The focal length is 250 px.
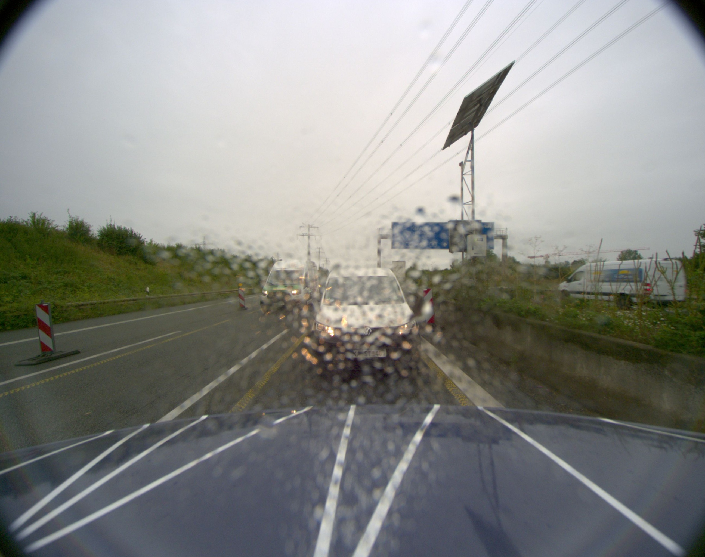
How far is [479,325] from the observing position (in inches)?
211

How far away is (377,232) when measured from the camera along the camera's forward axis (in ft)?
130

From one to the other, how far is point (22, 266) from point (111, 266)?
653 centimetres

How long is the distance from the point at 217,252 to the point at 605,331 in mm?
48514

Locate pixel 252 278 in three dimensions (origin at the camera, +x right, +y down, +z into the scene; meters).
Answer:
(-18.40, -0.50, 45.13)

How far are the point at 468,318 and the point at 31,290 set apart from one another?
2099 cm

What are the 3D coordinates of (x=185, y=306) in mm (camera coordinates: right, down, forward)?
(-11886, 1772, 17515)

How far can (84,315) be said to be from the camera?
1147 cm

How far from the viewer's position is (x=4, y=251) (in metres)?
14.9

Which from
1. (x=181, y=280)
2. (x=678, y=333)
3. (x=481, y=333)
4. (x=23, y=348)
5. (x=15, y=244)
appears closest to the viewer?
(x=678, y=333)

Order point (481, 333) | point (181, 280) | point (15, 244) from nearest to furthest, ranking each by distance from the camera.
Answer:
point (481, 333), point (15, 244), point (181, 280)

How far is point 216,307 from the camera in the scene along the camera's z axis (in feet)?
54.3

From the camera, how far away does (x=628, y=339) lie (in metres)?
2.98

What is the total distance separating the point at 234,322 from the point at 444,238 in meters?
35.3

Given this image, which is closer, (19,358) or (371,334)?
(371,334)

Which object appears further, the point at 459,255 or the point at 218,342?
the point at 459,255

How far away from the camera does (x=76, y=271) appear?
54.8 feet

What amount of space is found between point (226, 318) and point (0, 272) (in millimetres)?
12363

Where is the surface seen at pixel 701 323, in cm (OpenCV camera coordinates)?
(327, 40, 233)

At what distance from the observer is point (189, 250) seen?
35.5 m

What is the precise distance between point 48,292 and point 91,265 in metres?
6.39

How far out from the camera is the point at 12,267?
1438 centimetres

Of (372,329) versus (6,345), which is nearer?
(372,329)
